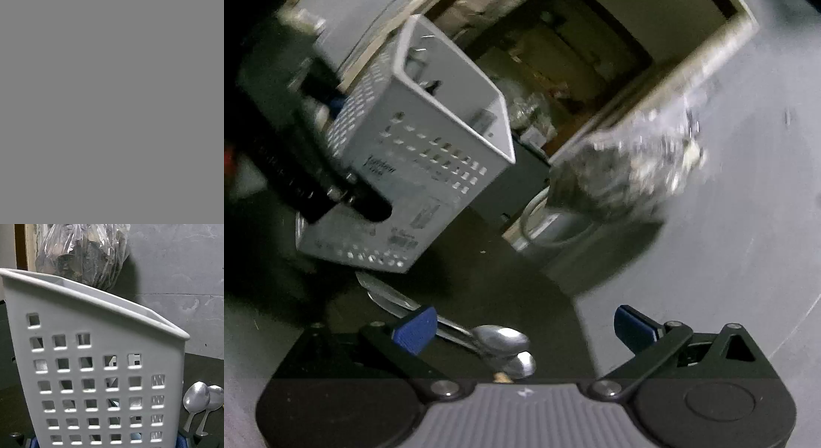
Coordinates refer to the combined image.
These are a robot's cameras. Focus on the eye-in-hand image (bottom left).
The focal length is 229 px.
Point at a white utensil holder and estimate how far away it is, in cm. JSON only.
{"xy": [100, 390], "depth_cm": 9.1}
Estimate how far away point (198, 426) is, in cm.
25.4
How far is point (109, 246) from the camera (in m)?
0.437
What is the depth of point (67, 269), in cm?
40.8
